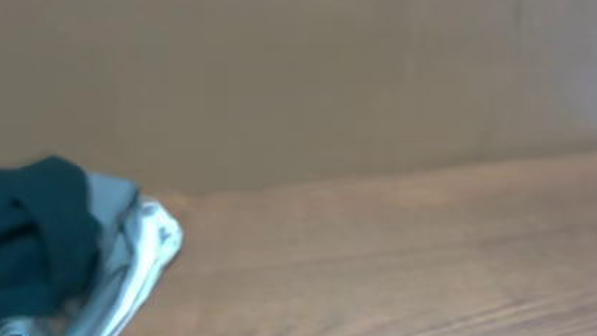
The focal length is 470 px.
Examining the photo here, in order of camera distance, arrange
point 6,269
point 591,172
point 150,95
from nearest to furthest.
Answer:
point 6,269, point 150,95, point 591,172

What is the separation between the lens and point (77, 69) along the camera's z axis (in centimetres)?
52.7

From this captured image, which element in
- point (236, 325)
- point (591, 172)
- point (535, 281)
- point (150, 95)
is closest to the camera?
point (236, 325)

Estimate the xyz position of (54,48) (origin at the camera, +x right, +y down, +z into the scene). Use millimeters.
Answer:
(-270, -132, 510)

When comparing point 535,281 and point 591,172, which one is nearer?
point 535,281

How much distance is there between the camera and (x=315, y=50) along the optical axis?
57.0 cm

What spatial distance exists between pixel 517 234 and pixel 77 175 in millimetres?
476

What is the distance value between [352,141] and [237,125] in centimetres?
15.7

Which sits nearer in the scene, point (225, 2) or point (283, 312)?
point (283, 312)

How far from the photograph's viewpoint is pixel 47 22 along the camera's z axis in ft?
1.625

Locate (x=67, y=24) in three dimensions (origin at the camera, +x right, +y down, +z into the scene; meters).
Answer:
(-0.249, -0.155, 0.499)

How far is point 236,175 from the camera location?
639 mm

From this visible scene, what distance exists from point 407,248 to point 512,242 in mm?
118

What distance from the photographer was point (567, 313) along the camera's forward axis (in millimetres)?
452

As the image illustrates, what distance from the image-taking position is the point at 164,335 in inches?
16.84

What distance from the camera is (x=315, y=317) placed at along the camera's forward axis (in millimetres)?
448

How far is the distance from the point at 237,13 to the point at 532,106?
422 mm

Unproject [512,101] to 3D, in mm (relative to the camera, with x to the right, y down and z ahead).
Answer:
(286, -89, 660)

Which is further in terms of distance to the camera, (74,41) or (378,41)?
(378,41)

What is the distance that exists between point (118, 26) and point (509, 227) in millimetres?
499

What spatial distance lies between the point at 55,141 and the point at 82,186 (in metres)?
0.211

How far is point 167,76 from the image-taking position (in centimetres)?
55.1

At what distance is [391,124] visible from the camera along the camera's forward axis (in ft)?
2.112
